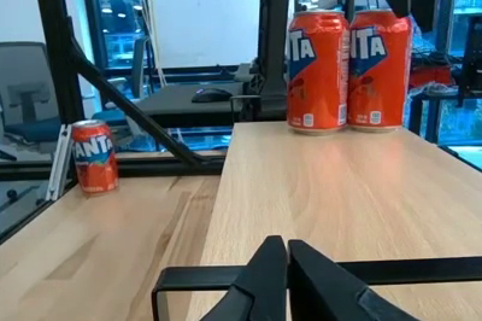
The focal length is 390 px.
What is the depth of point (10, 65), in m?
2.453
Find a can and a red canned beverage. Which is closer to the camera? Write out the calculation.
Can: pixel (317, 87), depth ≈ 40.5 cm
Red canned beverage: pixel (93, 149), depth ≈ 67.1 cm
Compare the depths: 40.5 < 67.1
Closer: can
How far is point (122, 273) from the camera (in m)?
0.447
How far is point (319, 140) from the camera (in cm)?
39.9
